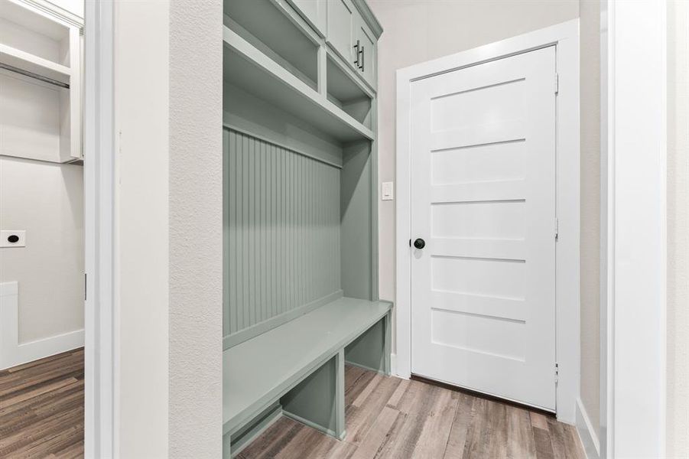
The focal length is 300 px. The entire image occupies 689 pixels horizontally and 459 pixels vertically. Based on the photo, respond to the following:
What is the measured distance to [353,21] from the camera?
1.75 metres

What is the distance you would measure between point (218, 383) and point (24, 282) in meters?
2.43

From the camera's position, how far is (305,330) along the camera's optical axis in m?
1.56

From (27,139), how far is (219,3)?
243cm

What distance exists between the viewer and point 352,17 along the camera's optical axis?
1.73 m

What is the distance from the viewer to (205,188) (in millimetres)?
767

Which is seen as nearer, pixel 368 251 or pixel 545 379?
pixel 545 379

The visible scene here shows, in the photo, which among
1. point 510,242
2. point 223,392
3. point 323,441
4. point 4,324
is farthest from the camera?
point 4,324

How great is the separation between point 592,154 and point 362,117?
1.32 metres

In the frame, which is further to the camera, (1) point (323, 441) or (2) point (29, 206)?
(2) point (29, 206)

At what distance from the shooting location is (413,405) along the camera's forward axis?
1690 millimetres

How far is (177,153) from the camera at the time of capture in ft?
2.25

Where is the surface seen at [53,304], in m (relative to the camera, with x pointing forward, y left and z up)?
(2.34, 2.29, -0.59)

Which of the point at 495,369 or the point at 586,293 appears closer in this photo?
the point at 586,293

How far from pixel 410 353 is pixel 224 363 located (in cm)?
124

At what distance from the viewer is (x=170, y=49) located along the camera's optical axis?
0.67 meters

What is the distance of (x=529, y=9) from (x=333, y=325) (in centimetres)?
205

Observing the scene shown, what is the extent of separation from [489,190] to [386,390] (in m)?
1.37

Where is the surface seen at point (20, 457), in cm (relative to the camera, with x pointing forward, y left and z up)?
(128, 140, -98)

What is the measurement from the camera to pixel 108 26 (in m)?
0.67

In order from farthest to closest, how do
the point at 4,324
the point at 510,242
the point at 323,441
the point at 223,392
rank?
the point at 4,324 → the point at 510,242 → the point at 323,441 → the point at 223,392

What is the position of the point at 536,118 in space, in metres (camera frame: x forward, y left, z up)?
(1.62, -1.05, 0.60)

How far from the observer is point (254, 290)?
4.88 feet
